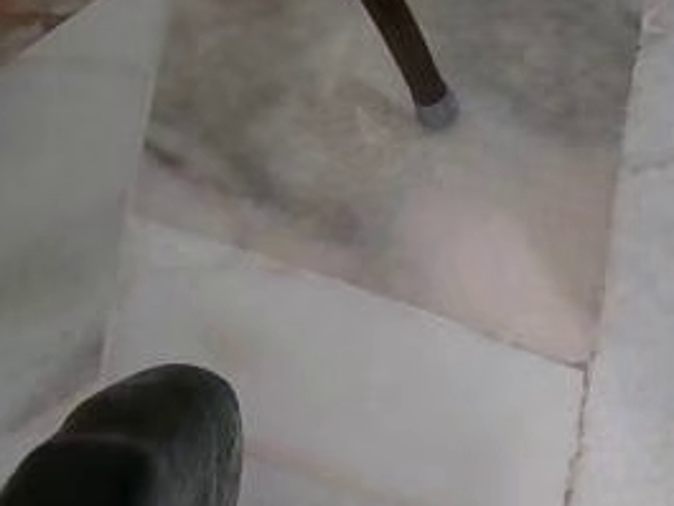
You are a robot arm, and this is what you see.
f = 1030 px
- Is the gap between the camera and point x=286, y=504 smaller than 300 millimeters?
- no
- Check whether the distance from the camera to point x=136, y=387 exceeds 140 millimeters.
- no
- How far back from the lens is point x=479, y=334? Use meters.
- 0.658 meters
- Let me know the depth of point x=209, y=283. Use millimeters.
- 693 millimeters
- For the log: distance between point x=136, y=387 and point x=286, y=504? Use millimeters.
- 585 millimeters
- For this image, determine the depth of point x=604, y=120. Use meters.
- 0.673 meters
